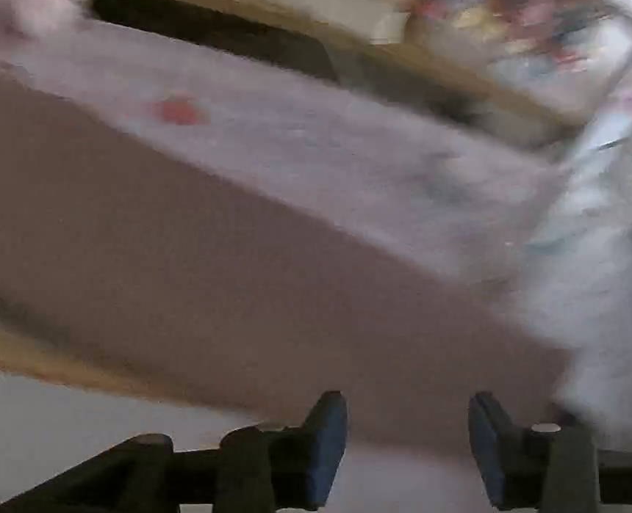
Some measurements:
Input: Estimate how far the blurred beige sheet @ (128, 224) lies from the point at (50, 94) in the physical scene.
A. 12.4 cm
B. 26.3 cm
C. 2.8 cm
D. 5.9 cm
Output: A.
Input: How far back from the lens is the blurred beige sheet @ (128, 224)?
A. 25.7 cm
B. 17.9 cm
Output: A.
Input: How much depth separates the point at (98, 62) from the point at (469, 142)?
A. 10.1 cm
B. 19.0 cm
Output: A.
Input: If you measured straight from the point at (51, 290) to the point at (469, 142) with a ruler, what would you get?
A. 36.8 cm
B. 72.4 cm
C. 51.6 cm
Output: A.
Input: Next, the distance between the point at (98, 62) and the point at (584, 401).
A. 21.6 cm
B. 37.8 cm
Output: B.
